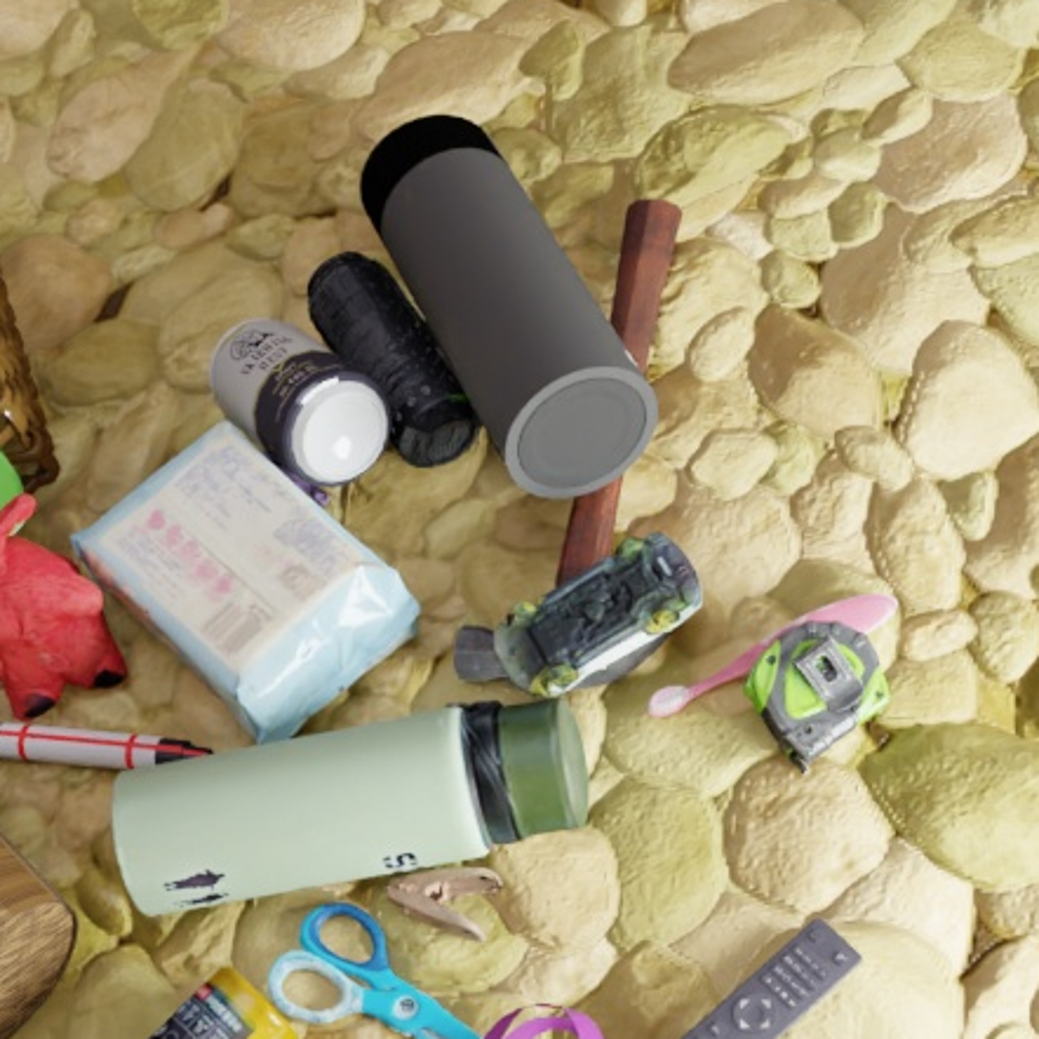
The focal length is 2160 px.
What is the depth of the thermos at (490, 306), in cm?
115.2
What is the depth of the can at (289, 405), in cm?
117.9
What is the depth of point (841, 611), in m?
1.07
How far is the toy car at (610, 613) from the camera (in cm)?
106.9
